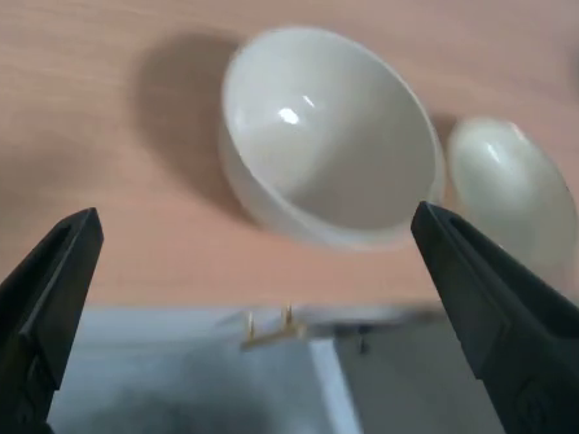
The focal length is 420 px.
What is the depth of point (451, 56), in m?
0.42
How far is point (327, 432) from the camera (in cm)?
108.1
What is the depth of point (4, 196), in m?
0.26
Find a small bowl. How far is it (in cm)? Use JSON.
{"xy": [516, 201], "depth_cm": 38.7}
